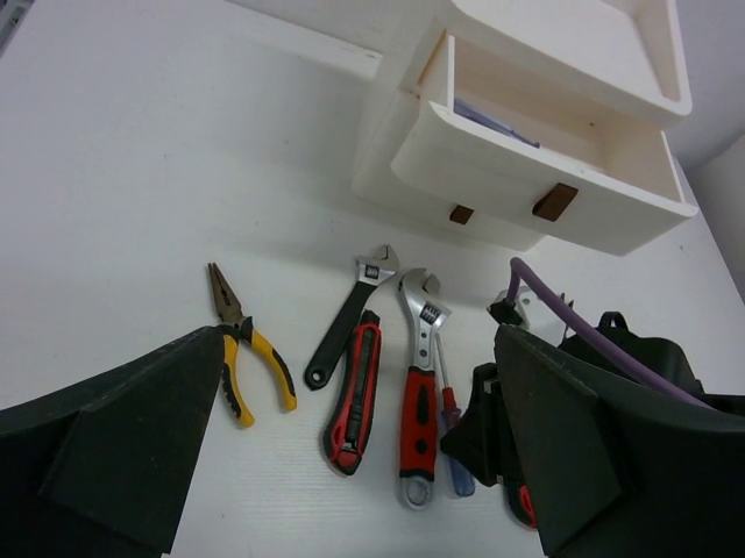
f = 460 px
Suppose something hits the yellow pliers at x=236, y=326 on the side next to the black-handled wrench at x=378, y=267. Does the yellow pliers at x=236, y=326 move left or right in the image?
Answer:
Left
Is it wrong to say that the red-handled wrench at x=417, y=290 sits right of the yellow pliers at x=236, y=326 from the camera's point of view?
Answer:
No
